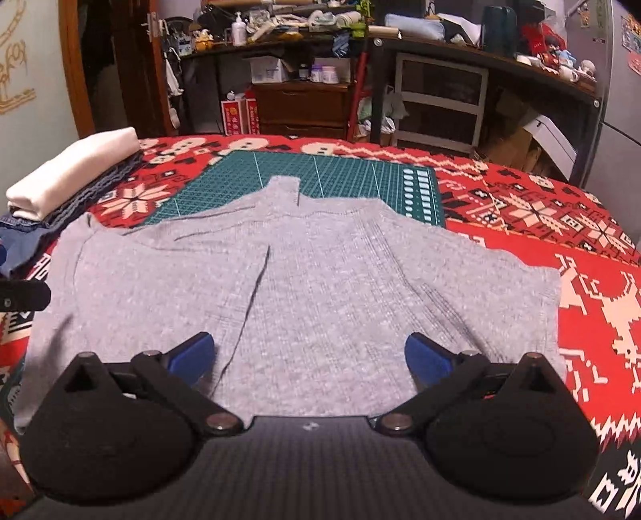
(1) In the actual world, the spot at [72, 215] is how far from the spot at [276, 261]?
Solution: The spot at [276, 261] lies at a distance from the spot at [72, 215] of about 12.1 inches.
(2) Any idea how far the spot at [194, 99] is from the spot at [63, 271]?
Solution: The actual distance between the spot at [194, 99] and the spot at [63, 271] is close to 86.3 inches.
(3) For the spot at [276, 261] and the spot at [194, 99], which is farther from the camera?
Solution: Between the spot at [194, 99] and the spot at [276, 261], the one that lies farther from the camera is the spot at [194, 99].
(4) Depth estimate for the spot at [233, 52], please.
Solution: In camera coordinates, the spot at [233, 52] has a depth of 51.3 inches.
